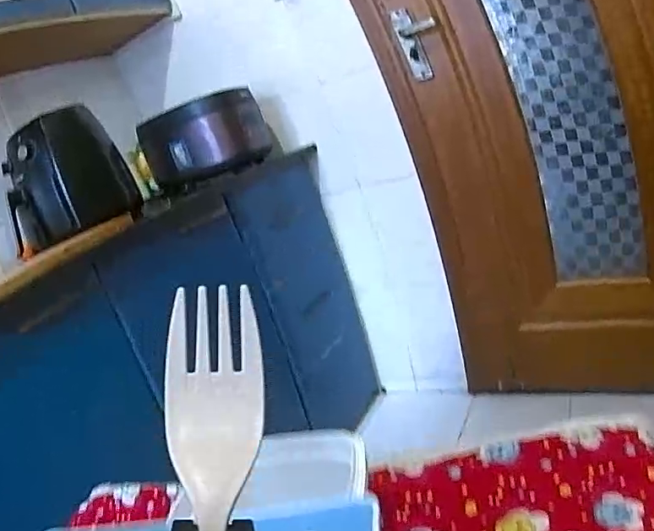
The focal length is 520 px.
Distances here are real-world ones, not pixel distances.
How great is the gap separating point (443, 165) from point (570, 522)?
3.434 feet

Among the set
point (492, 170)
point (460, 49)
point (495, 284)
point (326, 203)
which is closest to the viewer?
point (460, 49)

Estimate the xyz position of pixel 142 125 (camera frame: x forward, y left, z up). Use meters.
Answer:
(1.215, 0.435, 0.370)

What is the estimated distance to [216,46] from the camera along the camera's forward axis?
54.64 inches

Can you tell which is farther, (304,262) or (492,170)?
(304,262)

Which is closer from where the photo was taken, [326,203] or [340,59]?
[340,59]

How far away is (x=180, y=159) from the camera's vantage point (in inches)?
47.09

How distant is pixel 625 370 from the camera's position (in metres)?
1.206

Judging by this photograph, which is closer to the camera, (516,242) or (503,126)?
(503,126)

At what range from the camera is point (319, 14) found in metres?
1.243

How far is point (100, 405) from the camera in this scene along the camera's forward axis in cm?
73.5

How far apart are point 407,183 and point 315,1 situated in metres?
0.529

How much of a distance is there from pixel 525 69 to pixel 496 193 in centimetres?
31.7

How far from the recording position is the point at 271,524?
209 millimetres

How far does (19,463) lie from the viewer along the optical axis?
1.939 feet

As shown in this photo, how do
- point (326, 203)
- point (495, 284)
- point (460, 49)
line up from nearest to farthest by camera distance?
point (460, 49) → point (495, 284) → point (326, 203)

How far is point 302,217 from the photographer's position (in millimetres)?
1344

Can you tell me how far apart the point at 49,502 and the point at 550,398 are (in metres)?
1.266

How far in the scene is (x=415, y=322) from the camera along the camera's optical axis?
1487 mm

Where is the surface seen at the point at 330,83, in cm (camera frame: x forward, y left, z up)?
(131.4, -3.0, 48.4)

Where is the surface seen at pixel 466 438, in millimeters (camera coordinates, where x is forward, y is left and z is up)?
(1291, -385, -432)

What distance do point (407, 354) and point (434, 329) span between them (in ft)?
0.421

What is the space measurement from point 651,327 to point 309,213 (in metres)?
0.939
